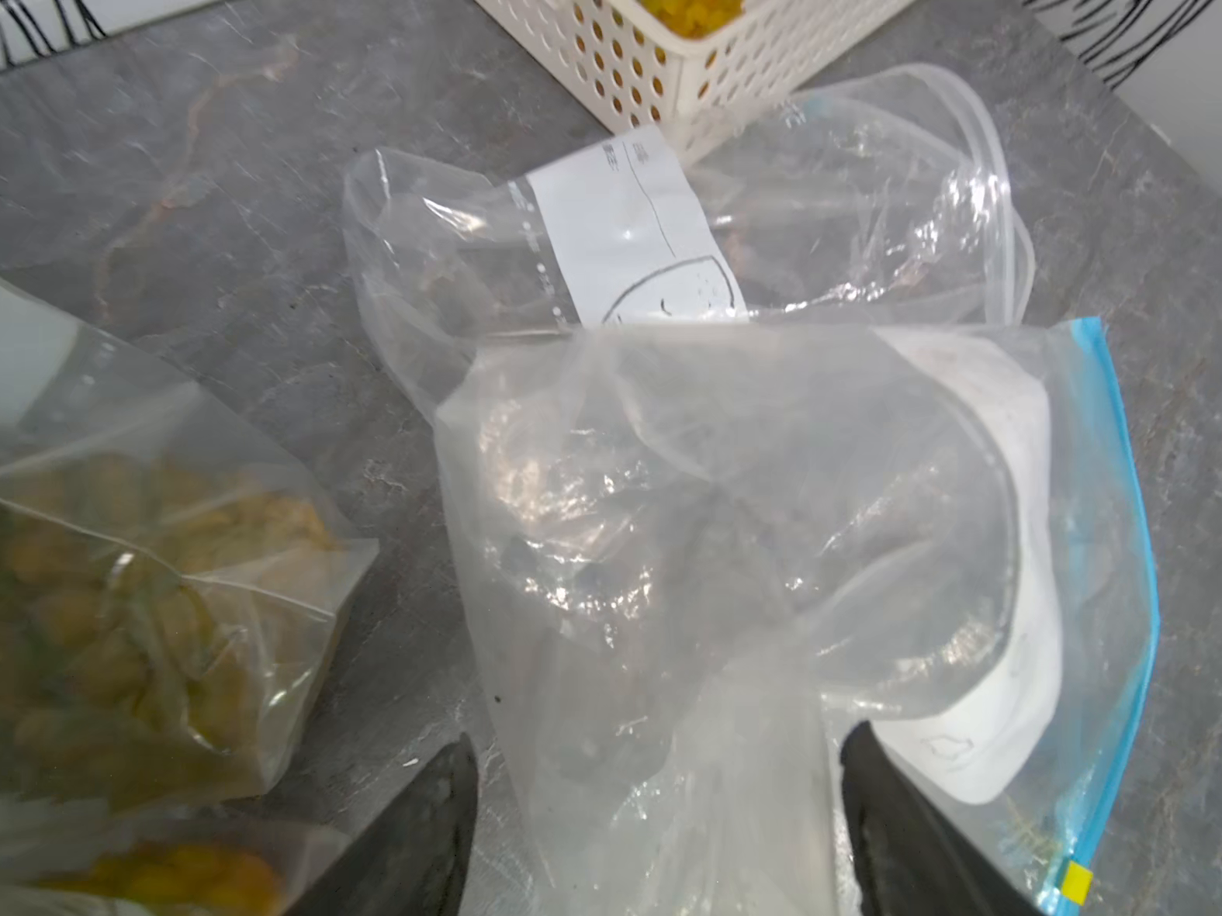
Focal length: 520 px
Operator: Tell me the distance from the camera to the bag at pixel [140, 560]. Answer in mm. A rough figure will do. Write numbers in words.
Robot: One hundred thirty-four millimetres.
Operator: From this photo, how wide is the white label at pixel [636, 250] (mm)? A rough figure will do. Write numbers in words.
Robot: Seventy-two millimetres.
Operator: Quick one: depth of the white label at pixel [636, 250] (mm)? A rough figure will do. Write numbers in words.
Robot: Two hundred thirty-five millimetres.
